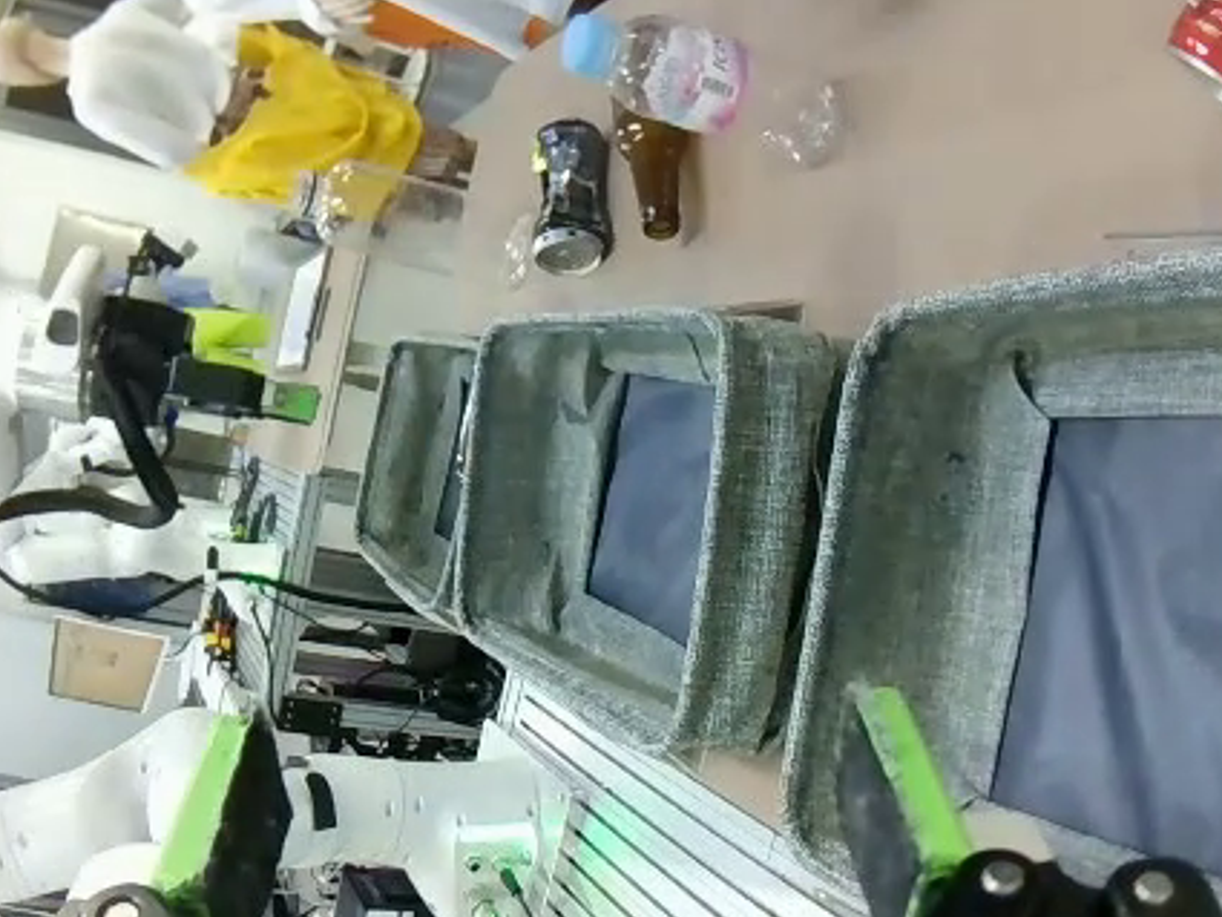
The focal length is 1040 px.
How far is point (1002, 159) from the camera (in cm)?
45.1
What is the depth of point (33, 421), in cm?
70.7
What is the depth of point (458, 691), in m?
2.542
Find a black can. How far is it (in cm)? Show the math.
Pixel: (570, 148)
Opposite edges: (572, 119), (572, 274)
Size in pixels = 274 - 119 = 155 px
Real size ≈ 13.2 cm
Distance from the camera = focal length × real size / size in pixels = 1040 × 13.2 / 155 = 88.6 cm
